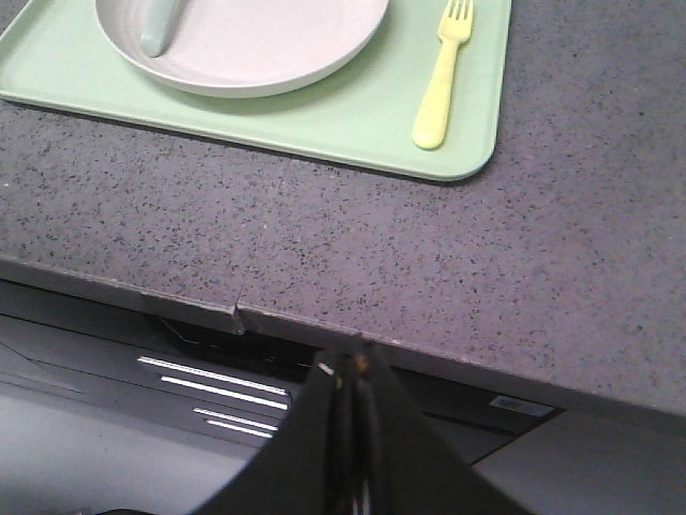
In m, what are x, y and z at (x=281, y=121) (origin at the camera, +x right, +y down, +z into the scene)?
(-0.041, -0.088, 0.376)

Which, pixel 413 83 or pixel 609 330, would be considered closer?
pixel 609 330

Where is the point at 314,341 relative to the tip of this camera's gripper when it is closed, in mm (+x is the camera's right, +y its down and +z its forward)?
(-18, 27, 203)

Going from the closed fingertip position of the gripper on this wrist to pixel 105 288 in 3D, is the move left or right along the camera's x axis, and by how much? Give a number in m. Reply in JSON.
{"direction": "left", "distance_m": 0.142}

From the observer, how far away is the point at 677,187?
1.159ft

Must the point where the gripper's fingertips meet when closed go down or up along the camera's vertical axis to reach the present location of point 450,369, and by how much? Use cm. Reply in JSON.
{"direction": "down", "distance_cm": 4.0}

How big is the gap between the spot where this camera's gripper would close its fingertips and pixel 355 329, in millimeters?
187

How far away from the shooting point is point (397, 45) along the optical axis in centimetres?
41.4

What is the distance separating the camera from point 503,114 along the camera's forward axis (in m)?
0.38

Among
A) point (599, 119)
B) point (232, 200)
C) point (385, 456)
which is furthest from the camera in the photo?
point (599, 119)

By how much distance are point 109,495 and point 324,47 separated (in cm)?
100.1

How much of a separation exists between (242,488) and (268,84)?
0.32 m

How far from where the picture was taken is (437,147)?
0.36 metres

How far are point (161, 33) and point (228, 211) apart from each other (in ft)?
0.52

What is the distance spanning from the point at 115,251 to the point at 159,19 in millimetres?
188

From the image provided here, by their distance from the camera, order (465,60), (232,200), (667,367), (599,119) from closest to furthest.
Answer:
(667,367) < (232,200) < (599,119) < (465,60)

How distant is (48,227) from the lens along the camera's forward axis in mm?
333

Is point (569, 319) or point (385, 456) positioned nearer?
point (385, 456)

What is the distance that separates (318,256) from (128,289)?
0.11 m

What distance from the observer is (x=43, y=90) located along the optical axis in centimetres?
38.8

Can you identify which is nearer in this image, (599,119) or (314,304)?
(314,304)

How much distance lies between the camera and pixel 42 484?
1.05 m

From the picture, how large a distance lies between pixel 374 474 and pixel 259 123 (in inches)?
13.04

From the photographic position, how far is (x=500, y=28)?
0.42 m

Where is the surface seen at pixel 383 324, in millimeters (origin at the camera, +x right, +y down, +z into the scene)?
(25, 46, 305)

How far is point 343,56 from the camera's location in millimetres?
367

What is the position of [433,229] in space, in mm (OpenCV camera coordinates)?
(60, -10, 337)
